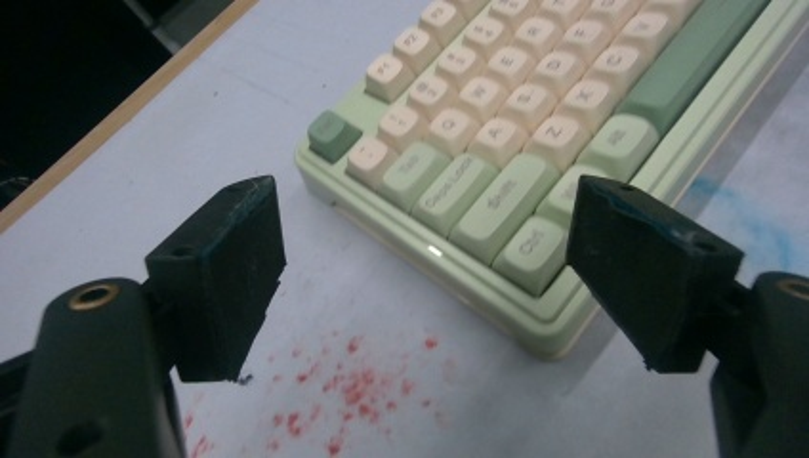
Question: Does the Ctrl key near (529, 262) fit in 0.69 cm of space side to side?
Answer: no

